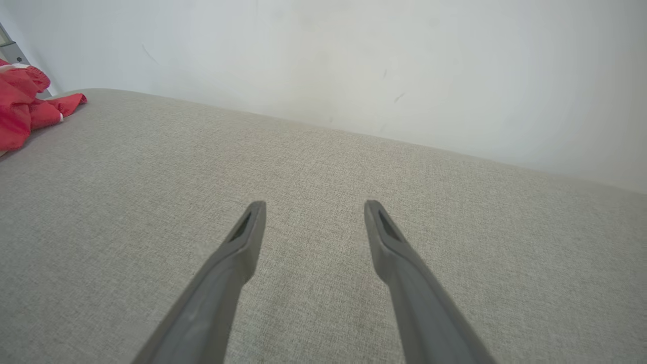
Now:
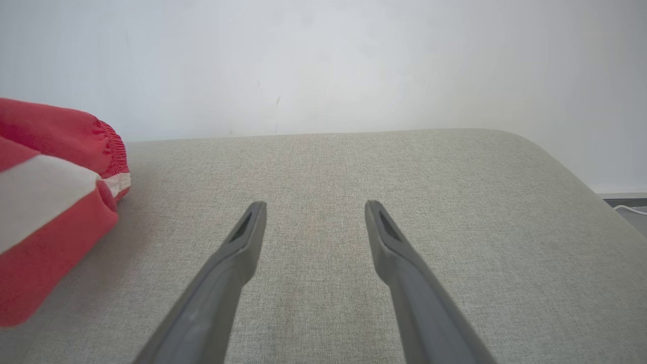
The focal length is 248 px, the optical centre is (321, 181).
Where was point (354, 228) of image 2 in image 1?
[542, 339]
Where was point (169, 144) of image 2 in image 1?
[277, 123]
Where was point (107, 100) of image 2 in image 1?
[217, 57]
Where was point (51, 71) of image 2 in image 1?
[171, 14]
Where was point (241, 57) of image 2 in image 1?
[376, 37]
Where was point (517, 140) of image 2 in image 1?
out of view
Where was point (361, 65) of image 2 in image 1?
[526, 75]
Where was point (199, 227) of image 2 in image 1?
[316, 259]
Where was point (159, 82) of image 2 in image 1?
[275, 48]
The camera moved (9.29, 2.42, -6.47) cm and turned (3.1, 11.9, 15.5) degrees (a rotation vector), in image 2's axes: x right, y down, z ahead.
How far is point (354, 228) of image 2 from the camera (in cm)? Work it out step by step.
Match in image 1: (542, 339)
Lens distortion: too large to triangulate
Estimated depth ~ 22.7 cm
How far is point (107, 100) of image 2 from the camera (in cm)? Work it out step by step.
Match in image 1: (217, 57)
Lens distortion: too large to triangulate
Estimated depth ~ 50.3 cm
